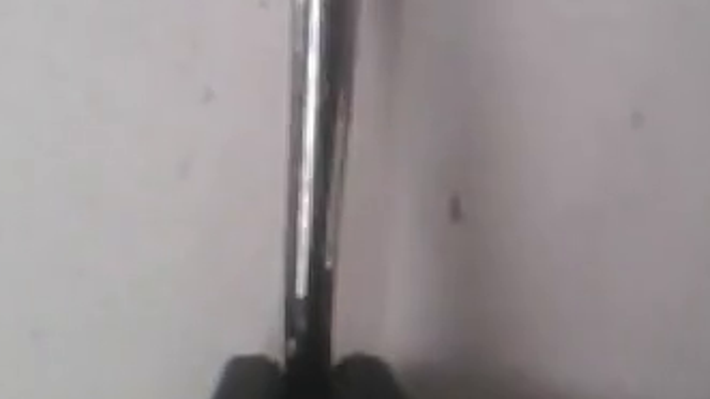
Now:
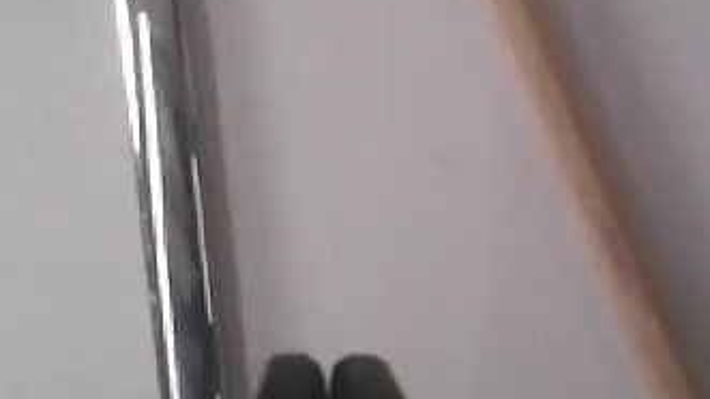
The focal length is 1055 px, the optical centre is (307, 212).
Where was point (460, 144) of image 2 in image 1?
out of view
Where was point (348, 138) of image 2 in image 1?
out of view
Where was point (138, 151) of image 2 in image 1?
out of view
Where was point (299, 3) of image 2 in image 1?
out of view
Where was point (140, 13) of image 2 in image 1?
out of view
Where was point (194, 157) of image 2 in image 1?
out of view
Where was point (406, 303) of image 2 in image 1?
out of view
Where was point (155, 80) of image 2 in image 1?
out of view
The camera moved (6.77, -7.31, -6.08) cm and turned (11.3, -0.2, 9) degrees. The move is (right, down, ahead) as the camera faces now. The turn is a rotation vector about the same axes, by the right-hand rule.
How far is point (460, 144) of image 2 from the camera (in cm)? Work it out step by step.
In image 1: out of view, so can't triangulate
Estimated depth ~ 17.1 cm
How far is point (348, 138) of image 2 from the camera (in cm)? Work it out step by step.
In image 1: out of view, so can't triangulate
Estimated depth ~ 17.3 cm
